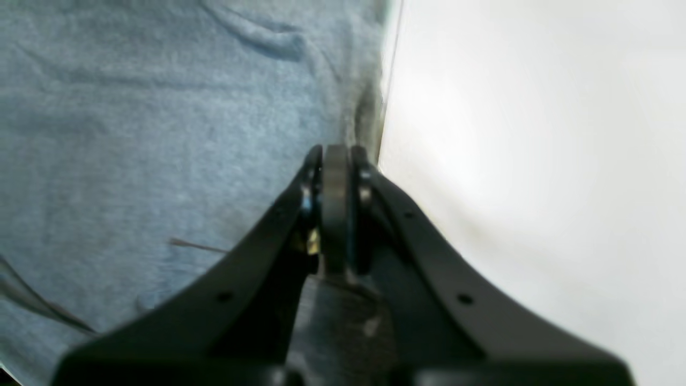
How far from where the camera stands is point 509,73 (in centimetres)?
17.4

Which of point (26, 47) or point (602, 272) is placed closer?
point (602, 272)

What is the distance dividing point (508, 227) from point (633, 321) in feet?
0.272

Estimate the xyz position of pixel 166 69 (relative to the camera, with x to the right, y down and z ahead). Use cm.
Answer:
(-12.7, -8.9, 20.9)

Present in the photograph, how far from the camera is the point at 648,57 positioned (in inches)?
6.38

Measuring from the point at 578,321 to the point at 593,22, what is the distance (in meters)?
0.172

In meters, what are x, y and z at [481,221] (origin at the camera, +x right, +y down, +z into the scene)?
(0.082, 0.017, 0.175)

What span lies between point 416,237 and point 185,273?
18.8 cm

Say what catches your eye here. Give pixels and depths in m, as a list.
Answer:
- t-shirt (161, 134): 0.210 m

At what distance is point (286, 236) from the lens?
76 mm

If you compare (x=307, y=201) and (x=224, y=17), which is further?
(x=224, y=17)

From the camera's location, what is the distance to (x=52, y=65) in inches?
8.86

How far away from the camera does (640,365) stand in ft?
0.522

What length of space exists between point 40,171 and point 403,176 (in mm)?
278

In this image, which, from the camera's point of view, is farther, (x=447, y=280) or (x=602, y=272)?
(x=602, y=272)

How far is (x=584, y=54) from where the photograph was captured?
0.167 m

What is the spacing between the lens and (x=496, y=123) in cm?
17.5

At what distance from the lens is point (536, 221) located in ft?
0.557
